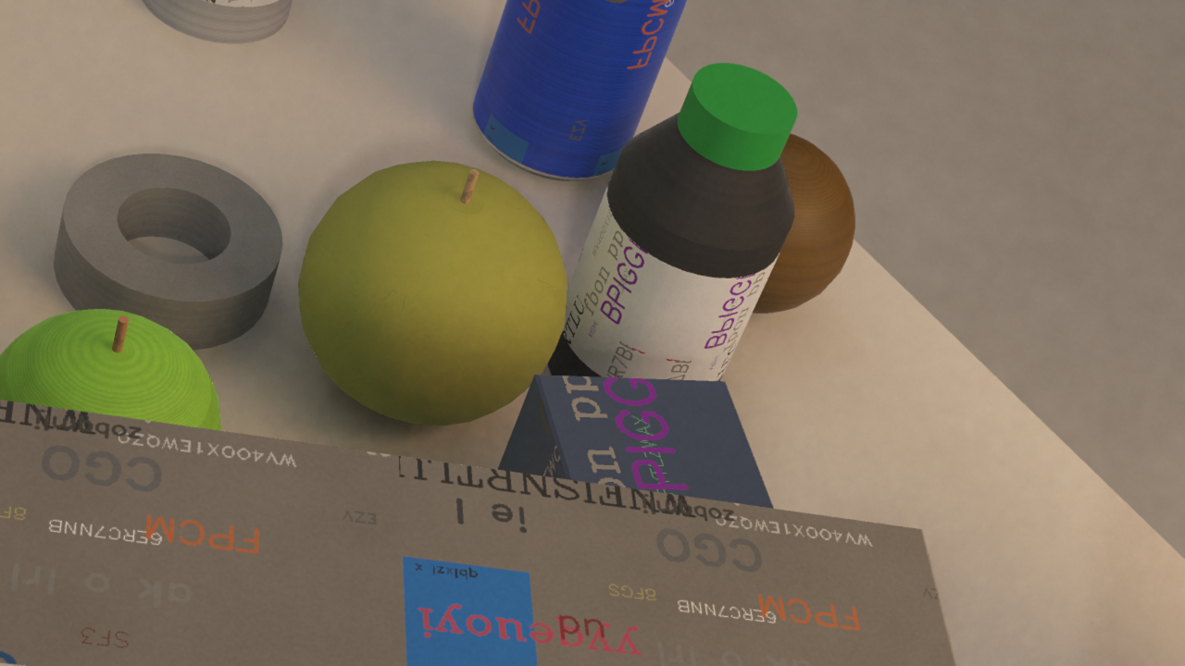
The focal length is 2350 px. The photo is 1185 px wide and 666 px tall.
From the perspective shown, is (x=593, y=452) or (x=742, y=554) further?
(x=593, y=452)

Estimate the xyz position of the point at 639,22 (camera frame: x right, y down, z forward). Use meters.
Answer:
(0.014, -0.094, 0.715)

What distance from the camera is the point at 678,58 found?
6.440 feet

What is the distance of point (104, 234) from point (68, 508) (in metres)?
0.30

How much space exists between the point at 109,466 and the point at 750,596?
10.5 cm

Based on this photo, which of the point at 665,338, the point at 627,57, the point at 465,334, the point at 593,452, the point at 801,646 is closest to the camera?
the point at 801,646

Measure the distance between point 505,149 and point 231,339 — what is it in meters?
0.13

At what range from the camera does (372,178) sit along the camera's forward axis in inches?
25.12

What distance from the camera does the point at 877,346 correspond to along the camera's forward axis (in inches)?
29.36

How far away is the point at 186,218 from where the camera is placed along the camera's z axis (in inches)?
26.77

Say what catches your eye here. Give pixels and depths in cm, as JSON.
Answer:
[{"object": "bottle", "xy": [683, 236], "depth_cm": 63.6}]

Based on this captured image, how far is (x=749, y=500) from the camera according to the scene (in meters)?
0.58

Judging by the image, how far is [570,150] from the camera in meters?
0.75

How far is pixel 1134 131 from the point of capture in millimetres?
2091

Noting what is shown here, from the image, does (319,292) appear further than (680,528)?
Yes

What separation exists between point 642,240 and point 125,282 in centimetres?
14.1

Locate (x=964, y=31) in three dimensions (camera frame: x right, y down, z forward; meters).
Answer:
(0.336, -0.273, 2.129)

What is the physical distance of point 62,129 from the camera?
0.71 m
